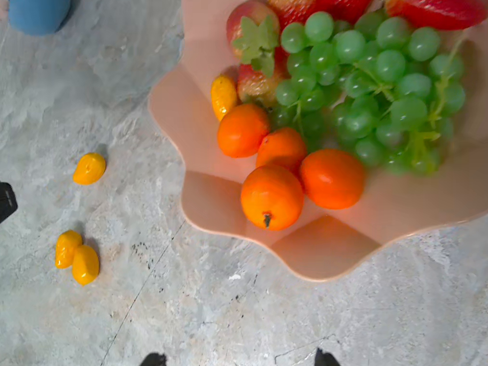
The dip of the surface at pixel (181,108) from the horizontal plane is 47°.
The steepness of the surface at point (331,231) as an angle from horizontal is 50°.
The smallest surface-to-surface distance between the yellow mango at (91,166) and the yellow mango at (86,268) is 2.5 inches.
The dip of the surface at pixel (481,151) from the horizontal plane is 46°.
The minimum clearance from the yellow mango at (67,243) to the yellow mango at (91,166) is 2.0 inches.
